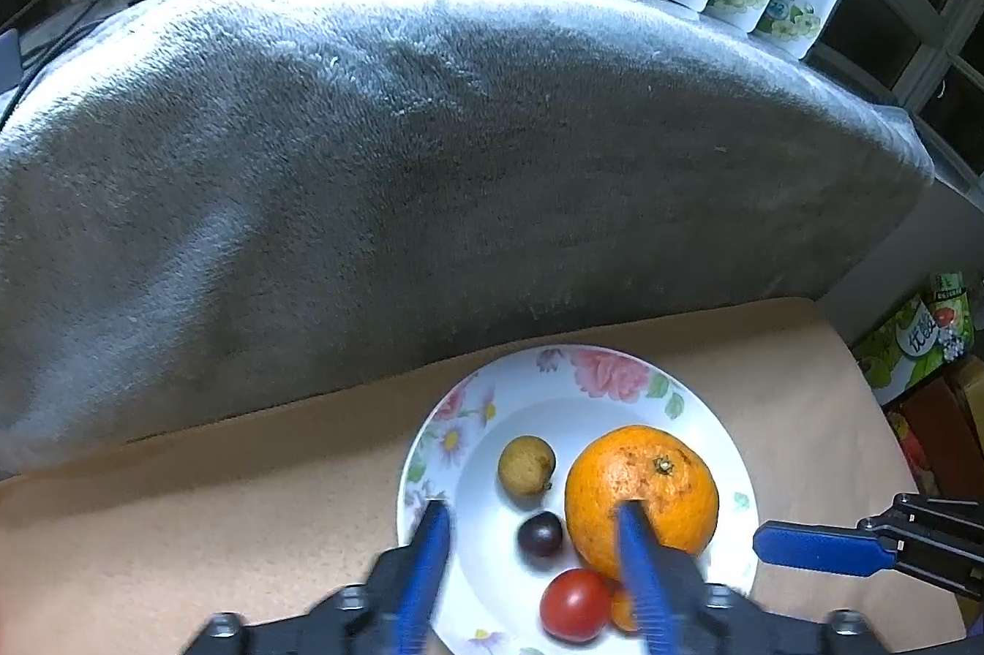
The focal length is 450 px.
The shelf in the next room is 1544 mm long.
From the camera's point of view, which is nearer: the matte tan longan at (525, 465) or the shiny red tomato at (575, 604)? the shiny red tomato
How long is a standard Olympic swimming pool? 50 metres
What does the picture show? A floral dish of round fruits sits on a brown surface, with black and blue gripper fingers in front of it.
Looking at the picture, what's the actual width of the matte tan longan at (525, 465)? 3 cm
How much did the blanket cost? I can't tell the blanket's price from a photo.
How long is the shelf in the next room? 1544 mm
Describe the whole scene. A white dish with a flower pattern holds several round fruits on a brown covering, beside a large draped grey blanket. Black gripper parts with blue pads reach in from the lower edge and the right. Colourful packaging sits at the right side.
